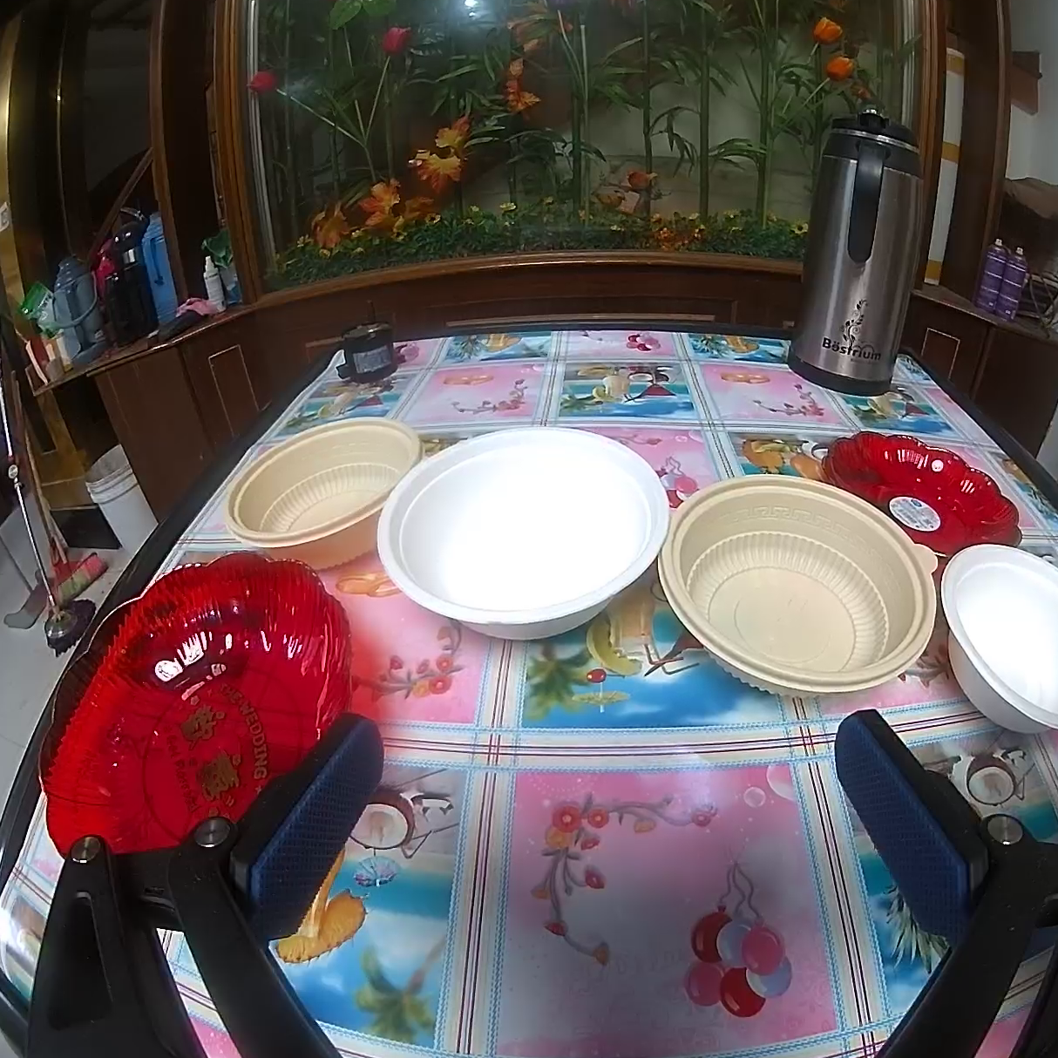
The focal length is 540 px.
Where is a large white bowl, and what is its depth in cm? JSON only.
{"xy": [521, 532], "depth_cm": 32.7}
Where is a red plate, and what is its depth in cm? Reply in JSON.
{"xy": [190, 702], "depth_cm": 22.5}
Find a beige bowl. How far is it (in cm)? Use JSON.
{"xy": [321, 493], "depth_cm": 36.7}
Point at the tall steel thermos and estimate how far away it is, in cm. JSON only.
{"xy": [861, 258], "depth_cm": 40.7}
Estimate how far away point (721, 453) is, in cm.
41.2
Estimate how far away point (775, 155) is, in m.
1.022
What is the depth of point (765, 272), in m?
1.148
